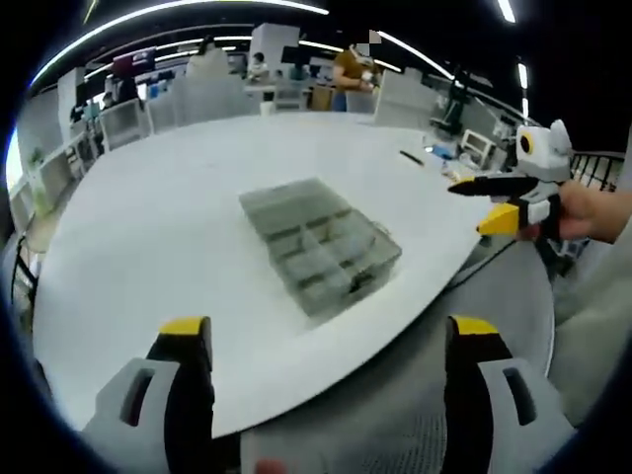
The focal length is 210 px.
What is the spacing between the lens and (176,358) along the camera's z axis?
0.05m

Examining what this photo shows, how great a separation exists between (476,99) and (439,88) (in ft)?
3.19

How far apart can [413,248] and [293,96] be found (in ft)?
10.07

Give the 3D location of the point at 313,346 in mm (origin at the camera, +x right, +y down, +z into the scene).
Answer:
(-14, 136, 219)

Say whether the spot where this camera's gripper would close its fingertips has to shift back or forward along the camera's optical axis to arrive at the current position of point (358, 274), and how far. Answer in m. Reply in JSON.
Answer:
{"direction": "forward", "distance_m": 0.130}

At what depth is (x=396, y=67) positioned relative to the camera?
363.3cm

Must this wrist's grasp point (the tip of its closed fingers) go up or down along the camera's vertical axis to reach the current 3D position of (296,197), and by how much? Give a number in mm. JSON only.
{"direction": "up", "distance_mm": 114}

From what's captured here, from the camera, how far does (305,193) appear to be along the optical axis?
0.42m

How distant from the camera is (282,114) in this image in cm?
107.1

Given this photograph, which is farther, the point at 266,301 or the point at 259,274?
the point at 259,274

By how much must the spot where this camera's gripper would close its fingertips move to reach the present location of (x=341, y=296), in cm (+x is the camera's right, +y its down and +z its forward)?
(2.3, 3.5, 13.6)

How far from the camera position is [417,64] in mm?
3538

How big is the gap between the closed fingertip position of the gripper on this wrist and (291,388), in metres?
0.14

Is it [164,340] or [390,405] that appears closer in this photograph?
[164,340]

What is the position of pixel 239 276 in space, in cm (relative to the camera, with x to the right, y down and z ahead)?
(-12.1, 6.5, 27.4)

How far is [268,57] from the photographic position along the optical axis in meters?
2.77

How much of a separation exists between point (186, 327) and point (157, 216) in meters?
0.39

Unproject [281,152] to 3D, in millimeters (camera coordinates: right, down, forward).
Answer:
(-134, -240, 610)

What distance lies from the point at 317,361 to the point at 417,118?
1.64 meters

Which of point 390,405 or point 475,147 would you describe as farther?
point 475,147

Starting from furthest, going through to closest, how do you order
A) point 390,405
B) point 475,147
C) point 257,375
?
1. point 475,147
2. point 257,375
3. point 390,405

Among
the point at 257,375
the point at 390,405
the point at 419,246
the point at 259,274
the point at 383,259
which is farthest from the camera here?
the point at 419,246

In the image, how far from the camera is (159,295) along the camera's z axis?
21.8 cm

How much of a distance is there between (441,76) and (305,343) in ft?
19.00

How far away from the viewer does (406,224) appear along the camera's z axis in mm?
422

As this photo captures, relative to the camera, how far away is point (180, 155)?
544 mm

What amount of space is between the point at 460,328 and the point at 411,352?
7.55 inches
